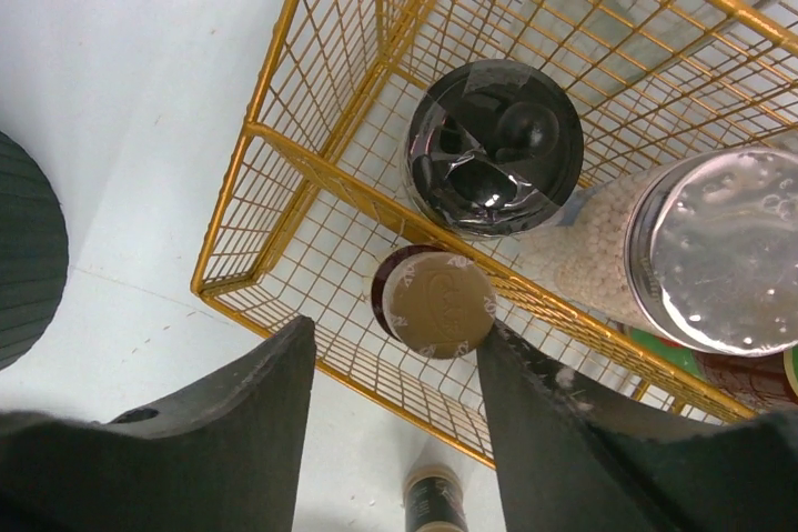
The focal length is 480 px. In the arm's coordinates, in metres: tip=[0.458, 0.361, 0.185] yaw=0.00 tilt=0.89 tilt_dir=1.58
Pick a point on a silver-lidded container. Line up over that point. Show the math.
Silver-lidded container: pixel (740, 238)
Going straight down, the gripper lands at: (395, 323)
Error right in the picture ≈ 0.093 m
Error up in the picture ≈ 0.025 m
Picture right, in the arm's axes = (cos(yaw), sin(yaw)) = (cos(0.00), sin(0.00)) = (1.000, 0.000)
Picture up, in the arm's axes = (-sin(yaw), cos(yaw)) = (0.000, 1.000)
Move = error right × picture right + error up × picture up = 0.093 × (1.000, 0.000) + 0.025 × (0.000, 1.000) = (0.093, 0.025) m
Goal = tip + move = (0.458, 0.361) + (0.093, 0.025) = (0.551, 0.386) m
Distance to move = √(0.093² + 0.025²) = 0.096 m
Lined up already (within 0.02 m)? 0.096 ≥ 0.02, so no
